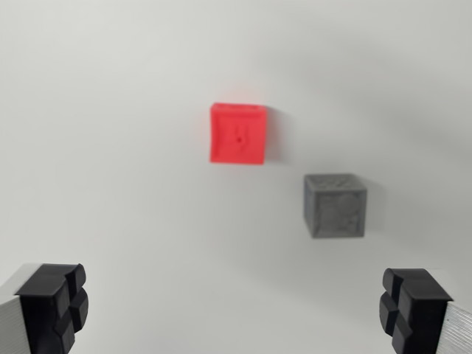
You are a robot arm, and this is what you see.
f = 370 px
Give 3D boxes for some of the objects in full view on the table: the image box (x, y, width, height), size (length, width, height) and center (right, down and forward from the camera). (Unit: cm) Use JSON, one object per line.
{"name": "gray cube", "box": [304, 174, 63, 63], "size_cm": [5.7, 5.4, 5.4], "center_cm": [10.2, 2.8, 40.0]}

